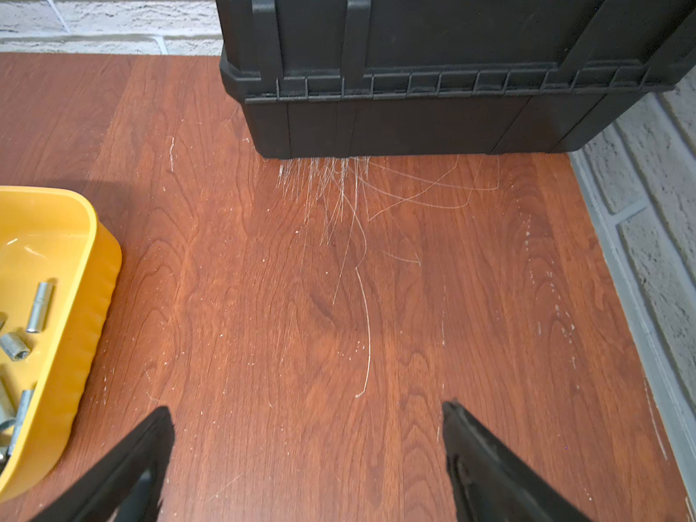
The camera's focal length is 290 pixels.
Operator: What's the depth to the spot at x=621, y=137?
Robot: Roughly 424 millimeters
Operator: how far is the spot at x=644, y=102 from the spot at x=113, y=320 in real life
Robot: Roughly 641 millimeters
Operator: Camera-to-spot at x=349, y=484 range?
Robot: Roughly 237 millimeters
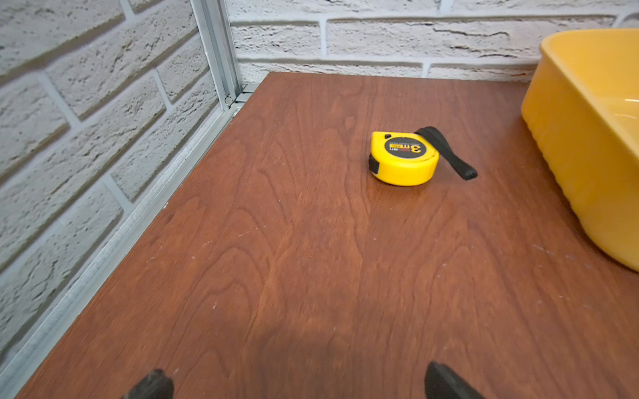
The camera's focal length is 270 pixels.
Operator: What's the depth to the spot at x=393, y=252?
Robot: Roughly 206 millimeters
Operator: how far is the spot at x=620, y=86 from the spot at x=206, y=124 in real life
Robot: Roughly 508 millimeters
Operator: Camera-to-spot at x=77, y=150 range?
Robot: Roughly 234 millimeters
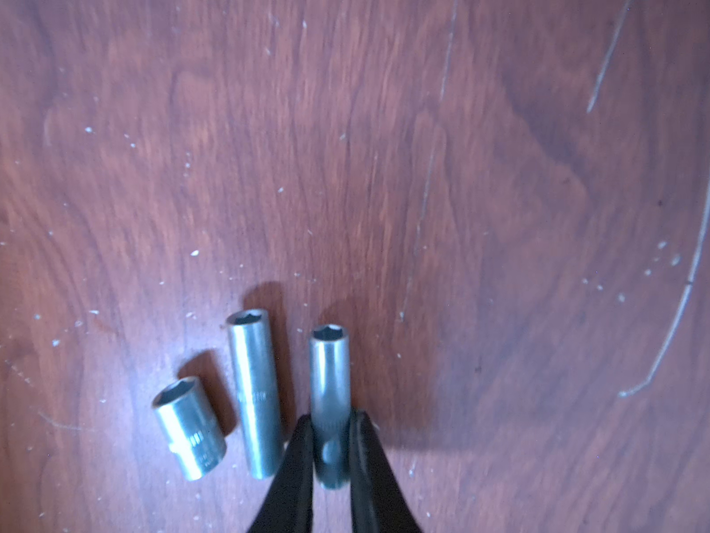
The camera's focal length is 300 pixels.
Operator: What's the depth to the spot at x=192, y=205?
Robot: Roughly 81 millimeters
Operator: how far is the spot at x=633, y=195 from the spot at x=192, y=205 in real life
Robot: Roughly 119 millimeters
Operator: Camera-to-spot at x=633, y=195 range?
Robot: Roughly 83 millimeters
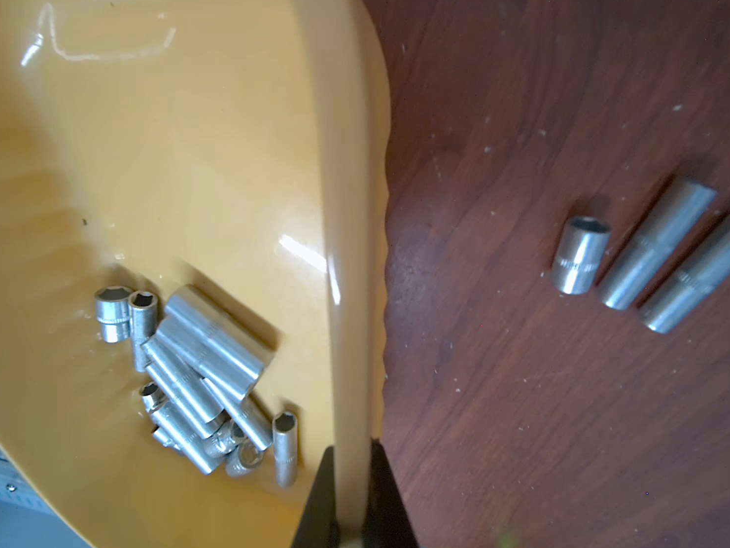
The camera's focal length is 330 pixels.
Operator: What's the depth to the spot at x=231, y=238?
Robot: Roughly 146 millimeters
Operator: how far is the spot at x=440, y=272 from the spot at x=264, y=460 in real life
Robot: Roughly 167 millimeters
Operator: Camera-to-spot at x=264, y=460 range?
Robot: Roughly 216 millimeters
